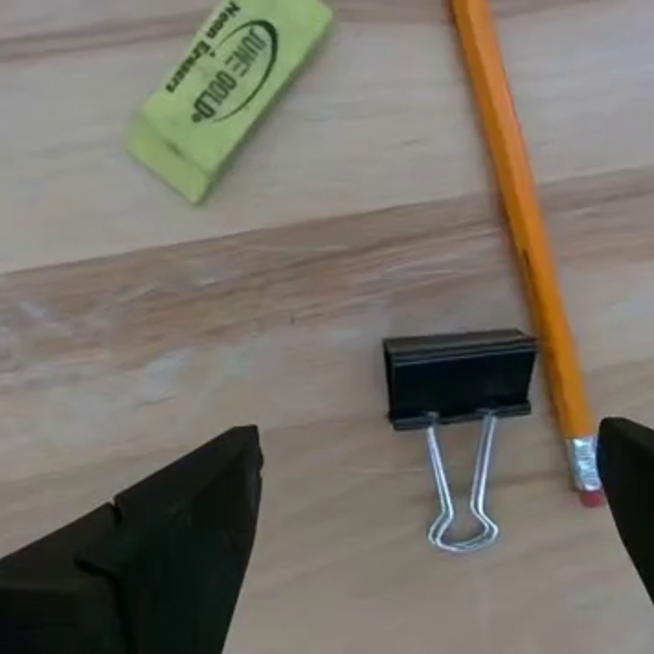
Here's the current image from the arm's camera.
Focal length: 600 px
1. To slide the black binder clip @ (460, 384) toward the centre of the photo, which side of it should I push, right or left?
Right.
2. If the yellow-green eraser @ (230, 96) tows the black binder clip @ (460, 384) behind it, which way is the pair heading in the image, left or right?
Left.
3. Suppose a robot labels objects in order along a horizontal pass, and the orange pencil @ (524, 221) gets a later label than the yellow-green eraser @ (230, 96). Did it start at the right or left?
Left.
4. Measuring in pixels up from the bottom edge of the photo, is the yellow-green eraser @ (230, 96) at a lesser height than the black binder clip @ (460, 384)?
No.
